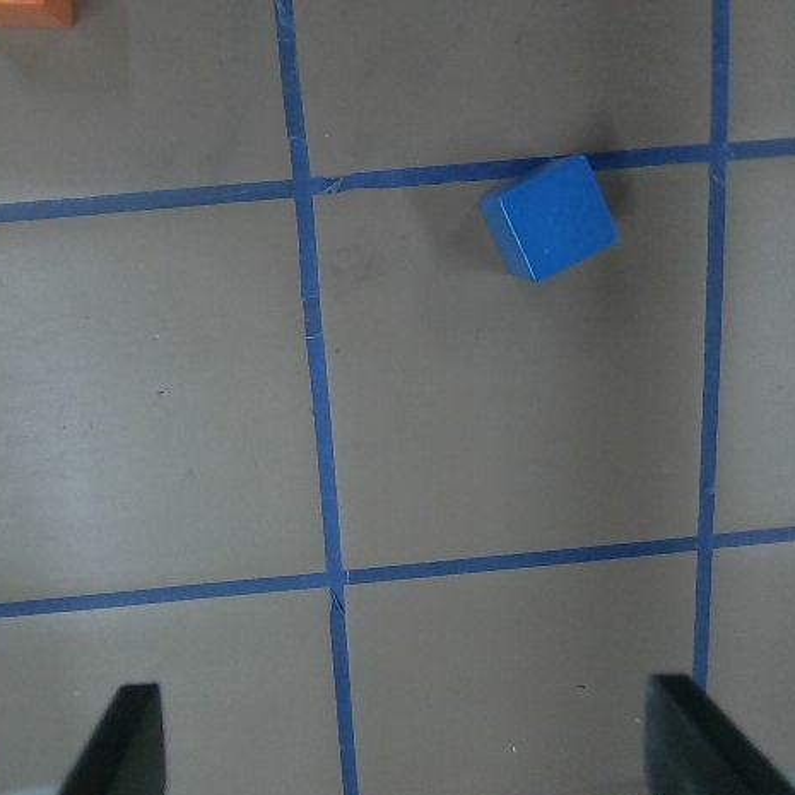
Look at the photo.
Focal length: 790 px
**Question:** How far should you strafe to line up with the blue block? I need it in centimeters.
**Answer:** Right 9.1 centimeters

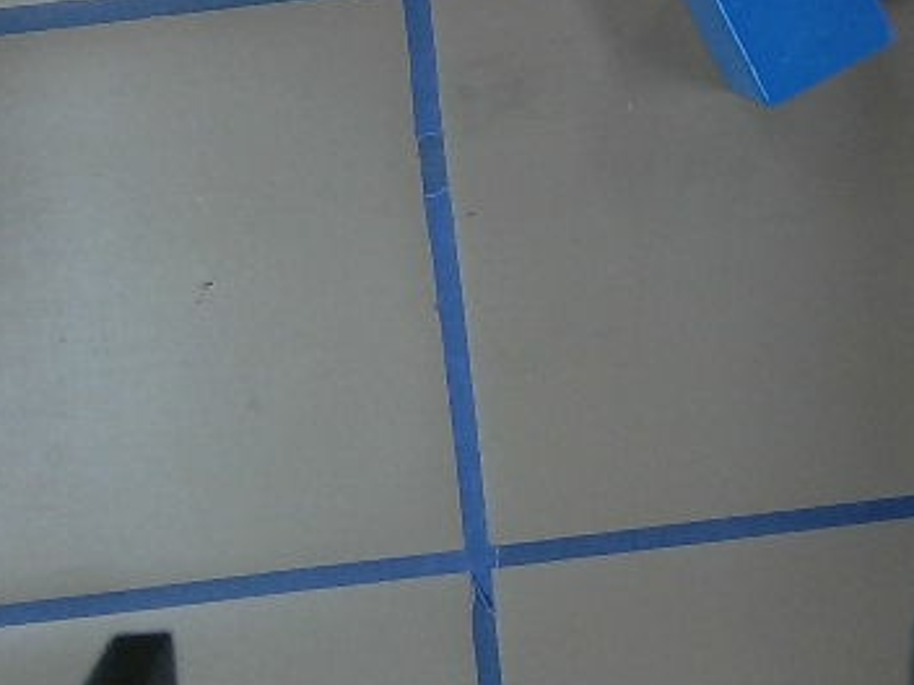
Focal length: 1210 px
**Question:** How far should you strafe to line up with the blue block? I need it in centimeters.
**Answer:** Right 10.2 centimeters

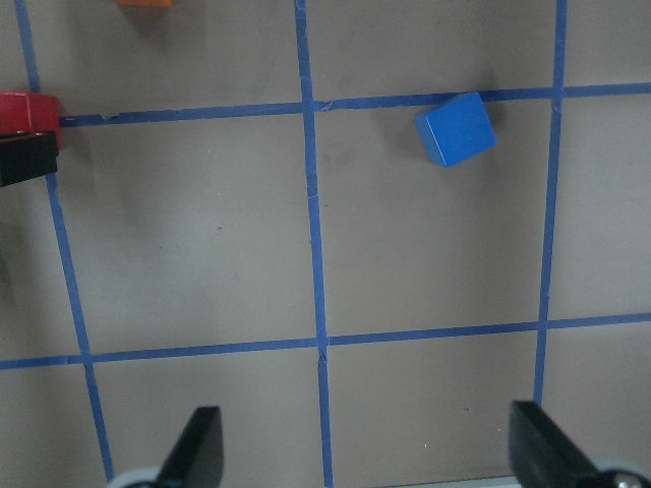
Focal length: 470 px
**Question:** How far should you strafe to line up with the red block seen at <25, 112>? I need it in centimeters.
**Answer:** Left 26.0 centimeters

